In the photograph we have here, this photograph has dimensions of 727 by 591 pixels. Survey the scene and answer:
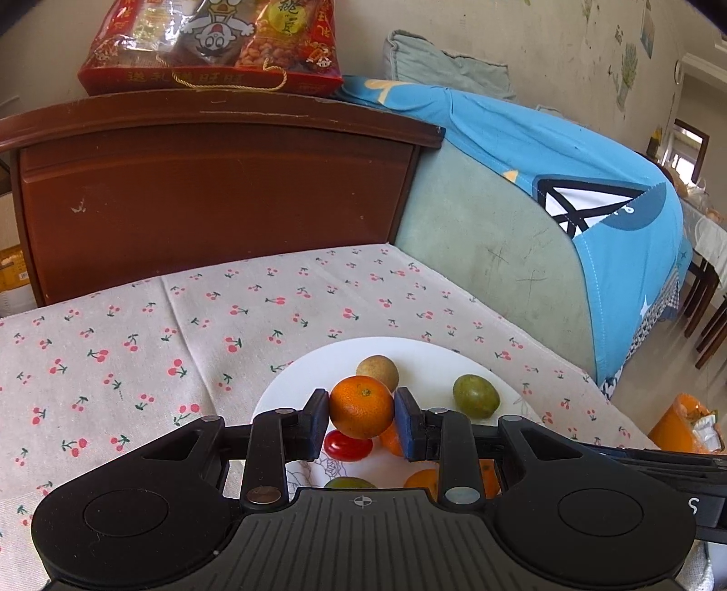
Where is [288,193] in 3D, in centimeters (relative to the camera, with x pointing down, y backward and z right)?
(-12.4, -32.7, -7.8)

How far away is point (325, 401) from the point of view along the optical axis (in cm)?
13.5

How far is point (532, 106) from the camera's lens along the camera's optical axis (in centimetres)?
90.6

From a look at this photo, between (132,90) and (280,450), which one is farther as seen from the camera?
(132,90)

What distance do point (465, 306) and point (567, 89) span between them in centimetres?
126.3

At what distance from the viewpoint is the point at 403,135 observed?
13.48 inches

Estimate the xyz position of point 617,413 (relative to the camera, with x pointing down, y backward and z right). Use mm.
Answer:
(98, -259, 252)

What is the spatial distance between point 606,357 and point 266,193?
374mm

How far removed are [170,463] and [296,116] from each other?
29.4cm

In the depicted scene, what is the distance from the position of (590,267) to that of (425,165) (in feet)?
0.81

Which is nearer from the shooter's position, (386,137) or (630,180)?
(630,180)

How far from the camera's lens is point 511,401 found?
0.780 ft

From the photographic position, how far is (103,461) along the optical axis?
13.4 cm

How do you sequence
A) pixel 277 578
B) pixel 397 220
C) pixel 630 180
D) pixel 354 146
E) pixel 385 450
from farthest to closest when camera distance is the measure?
1. pixel 397 220
2. pixel 354 146
3. pixel 630 180
4. pixel 385 450
5. pixel 277 578

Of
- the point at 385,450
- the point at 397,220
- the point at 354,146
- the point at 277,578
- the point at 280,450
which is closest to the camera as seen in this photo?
the point at 277,578

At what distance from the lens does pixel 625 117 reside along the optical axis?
1.28 m

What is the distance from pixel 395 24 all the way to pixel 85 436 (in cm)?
88.7

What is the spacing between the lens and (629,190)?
21.5 cm

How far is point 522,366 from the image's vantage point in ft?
0.96

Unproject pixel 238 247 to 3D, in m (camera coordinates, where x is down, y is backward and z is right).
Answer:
(-0.070, -0.331, -0.131)

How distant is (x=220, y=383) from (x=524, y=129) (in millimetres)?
356

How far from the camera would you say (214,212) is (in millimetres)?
293

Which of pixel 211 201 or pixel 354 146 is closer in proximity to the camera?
pixel 211 201
